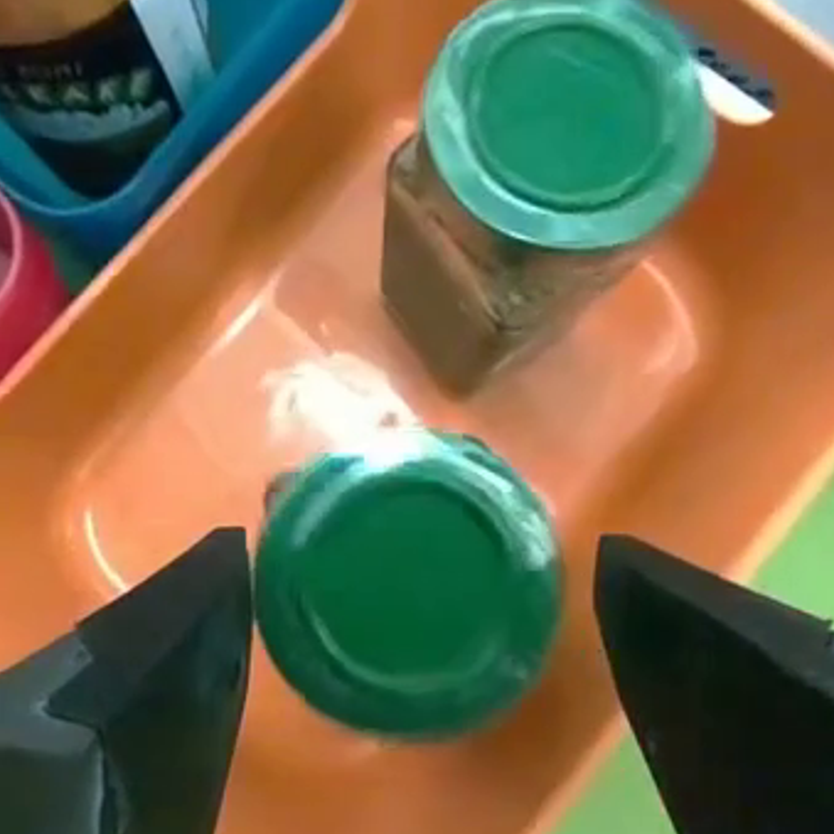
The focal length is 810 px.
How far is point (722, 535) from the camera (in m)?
0.15
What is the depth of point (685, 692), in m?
0.08
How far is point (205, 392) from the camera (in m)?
0.23
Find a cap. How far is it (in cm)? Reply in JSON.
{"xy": [407, 547], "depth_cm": 11.2}
